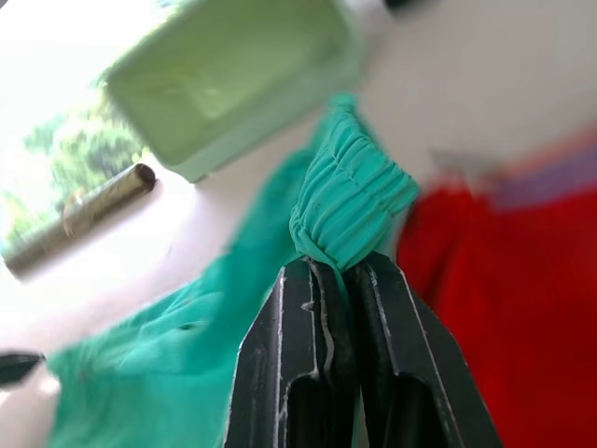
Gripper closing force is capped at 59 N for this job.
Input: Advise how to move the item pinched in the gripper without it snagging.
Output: Lift it slowly, keeping a firm grip
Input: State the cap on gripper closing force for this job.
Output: 59 N
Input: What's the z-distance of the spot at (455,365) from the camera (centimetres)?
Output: 5.9 cm
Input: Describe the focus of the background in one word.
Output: Blurry
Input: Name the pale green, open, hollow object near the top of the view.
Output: A plastic bin
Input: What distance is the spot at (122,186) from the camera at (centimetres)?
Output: 57.7 cm
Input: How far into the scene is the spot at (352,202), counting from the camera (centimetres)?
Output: 8.5 cm
